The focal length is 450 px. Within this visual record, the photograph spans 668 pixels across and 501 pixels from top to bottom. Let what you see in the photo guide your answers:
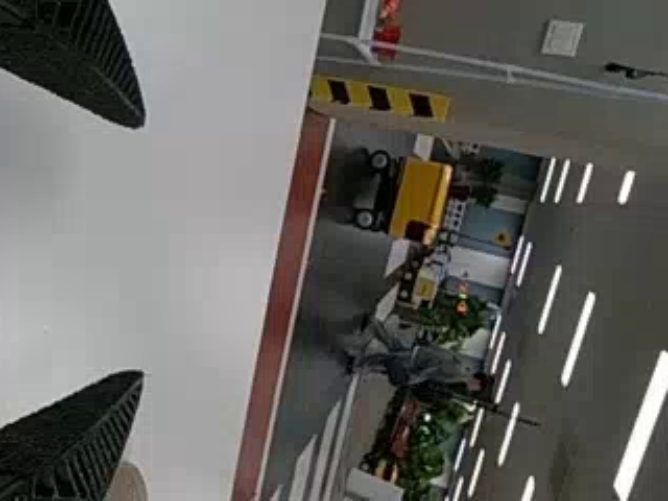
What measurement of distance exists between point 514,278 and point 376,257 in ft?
13.318

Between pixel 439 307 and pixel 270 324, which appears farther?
pixel 439 307

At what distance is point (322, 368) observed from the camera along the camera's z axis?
440.9 centimetres

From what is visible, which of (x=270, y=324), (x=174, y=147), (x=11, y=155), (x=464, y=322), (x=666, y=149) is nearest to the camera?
(x=11, y=155)

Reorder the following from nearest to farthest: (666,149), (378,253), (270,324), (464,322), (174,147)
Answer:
(174,147) → (666,149) → (270,324) → (378,253) → (464,322)

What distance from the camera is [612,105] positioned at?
173.6 cm

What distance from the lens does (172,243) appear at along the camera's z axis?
13.52 inches

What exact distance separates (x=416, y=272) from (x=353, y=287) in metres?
4.148

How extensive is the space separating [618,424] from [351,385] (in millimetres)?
3045

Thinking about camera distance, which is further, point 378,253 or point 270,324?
point 378,253

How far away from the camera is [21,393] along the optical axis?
245 millimetres

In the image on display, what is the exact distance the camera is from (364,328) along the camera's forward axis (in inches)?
235.63

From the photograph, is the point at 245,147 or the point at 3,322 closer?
the point at 3,322

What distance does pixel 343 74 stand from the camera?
2.039 meters

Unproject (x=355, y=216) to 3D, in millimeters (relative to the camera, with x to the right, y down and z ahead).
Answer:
(201, -321, 4230)

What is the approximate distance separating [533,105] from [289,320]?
208.9 cm

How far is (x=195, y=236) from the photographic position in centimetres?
37.0

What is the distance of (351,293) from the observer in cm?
479.1

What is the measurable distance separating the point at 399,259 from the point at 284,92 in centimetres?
705.5

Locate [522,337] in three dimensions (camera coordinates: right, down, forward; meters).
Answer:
(3.527, 1.622, 8.480)

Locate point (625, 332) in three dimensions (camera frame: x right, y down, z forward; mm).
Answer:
(2910, 826, 4528)

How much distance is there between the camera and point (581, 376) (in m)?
5.479

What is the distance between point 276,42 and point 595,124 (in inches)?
68.66
